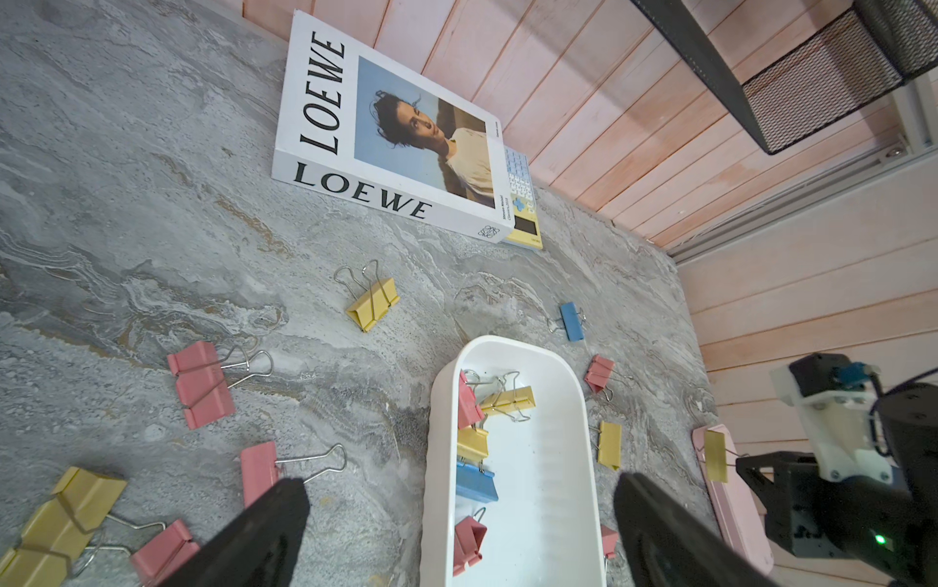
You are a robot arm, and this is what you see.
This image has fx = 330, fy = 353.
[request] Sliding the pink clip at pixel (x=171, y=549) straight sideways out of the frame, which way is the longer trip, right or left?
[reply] right
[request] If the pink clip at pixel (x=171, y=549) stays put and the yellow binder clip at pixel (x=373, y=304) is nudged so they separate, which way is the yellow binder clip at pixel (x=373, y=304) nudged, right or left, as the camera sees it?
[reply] right
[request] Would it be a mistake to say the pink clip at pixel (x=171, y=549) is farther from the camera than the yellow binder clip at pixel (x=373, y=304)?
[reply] yes
